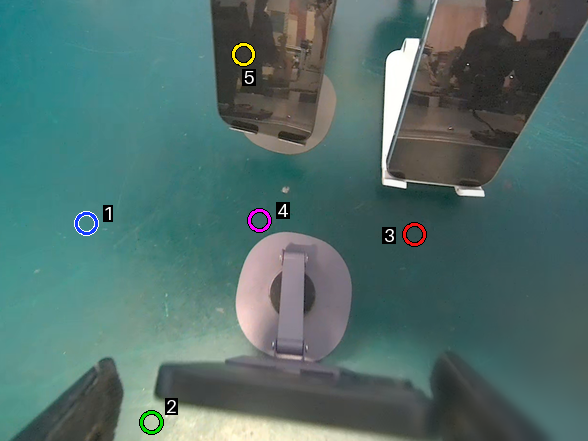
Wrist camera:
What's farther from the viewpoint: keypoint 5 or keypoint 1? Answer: keypoint 1
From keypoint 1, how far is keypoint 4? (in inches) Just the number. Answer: 5.8
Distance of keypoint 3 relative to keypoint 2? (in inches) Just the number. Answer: 8.9
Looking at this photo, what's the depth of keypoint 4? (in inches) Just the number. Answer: 10.1
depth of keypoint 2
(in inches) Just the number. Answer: 9.1
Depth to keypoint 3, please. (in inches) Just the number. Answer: 9.9
